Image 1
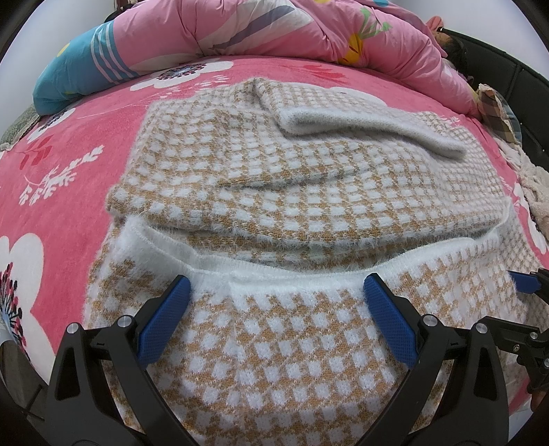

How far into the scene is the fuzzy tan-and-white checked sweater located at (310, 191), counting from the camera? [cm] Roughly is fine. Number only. 13
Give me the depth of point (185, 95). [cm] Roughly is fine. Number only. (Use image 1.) 28
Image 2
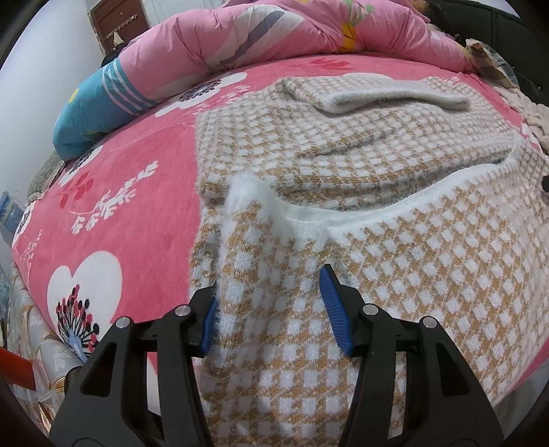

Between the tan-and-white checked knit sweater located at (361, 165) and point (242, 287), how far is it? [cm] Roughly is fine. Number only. 12
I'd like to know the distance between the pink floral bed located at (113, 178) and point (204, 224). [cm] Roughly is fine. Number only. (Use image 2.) 25
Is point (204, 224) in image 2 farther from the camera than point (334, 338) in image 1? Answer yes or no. Yes
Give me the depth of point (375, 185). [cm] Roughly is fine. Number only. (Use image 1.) 13
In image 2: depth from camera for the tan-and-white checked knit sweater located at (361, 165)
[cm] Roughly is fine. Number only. 14
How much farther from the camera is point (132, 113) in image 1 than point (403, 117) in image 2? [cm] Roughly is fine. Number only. 9
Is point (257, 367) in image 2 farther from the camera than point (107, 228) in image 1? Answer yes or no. No
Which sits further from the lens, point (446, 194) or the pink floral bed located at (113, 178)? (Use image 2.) pink floral bed located at (113, 178)
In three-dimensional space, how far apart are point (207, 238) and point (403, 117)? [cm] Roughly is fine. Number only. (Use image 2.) 19
